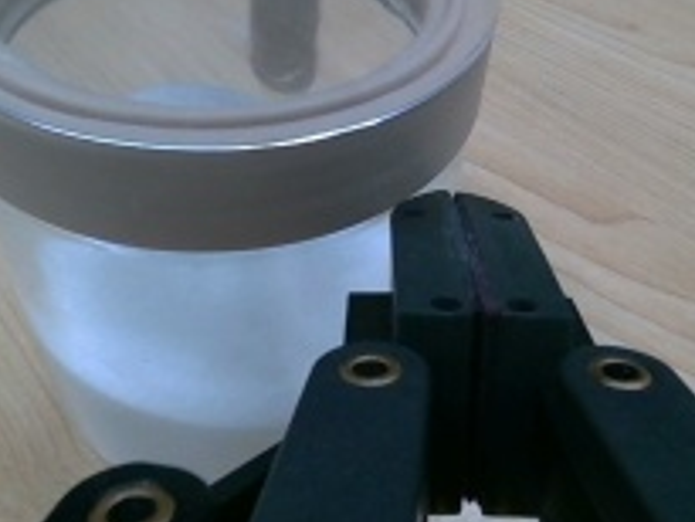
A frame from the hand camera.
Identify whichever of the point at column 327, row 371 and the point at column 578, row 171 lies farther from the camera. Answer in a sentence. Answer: Of the point at column 327, row 371 and the point at column 578, row 171, the camera is farther from the point at column 578, row 171.
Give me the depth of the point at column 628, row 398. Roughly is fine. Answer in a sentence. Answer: Measured from the camera, the point at column 628, row 398 is 0.07 m away.
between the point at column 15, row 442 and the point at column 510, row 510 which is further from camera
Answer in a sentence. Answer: Comparing the point at column 15, row 442 with the point at column 510, row 510, the object at greater depth is the point at column 15, row 442.
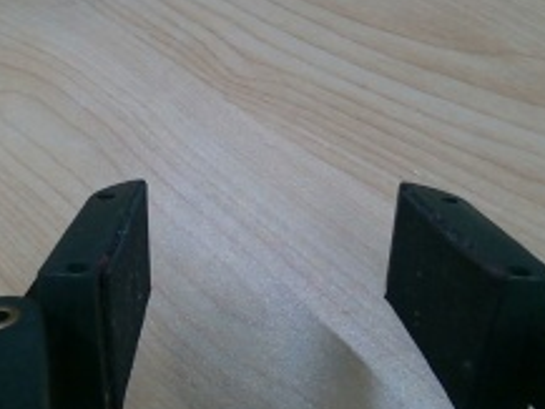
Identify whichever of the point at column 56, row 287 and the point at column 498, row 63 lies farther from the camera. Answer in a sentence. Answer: Of the point at column 56, row 287 and the point at column 498, row 63, the camera is farther from the point at column 498, row 63.
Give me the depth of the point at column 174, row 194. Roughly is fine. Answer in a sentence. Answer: Measured from the camera, the point at column 174, row 194 is 0.14 m away.
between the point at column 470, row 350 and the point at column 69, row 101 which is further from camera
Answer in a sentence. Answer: Comparing the point at column 470, row 350 with the point at column 69, row 101, the object at greater depth is the point at column 69, row 101.
